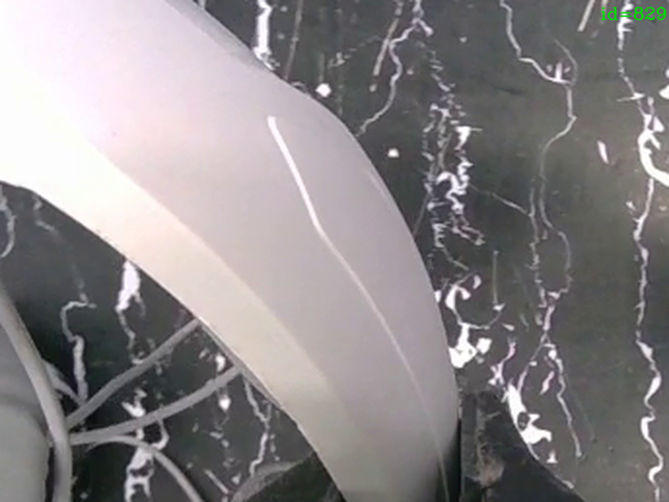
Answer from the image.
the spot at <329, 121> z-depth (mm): 111
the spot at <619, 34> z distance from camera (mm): 375
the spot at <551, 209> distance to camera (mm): 390
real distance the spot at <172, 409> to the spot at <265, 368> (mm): 403
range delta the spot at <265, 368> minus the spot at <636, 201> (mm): -283
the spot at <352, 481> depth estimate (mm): 95
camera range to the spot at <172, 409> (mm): 478
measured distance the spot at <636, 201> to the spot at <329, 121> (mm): 297
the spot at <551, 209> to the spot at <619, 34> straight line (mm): 85
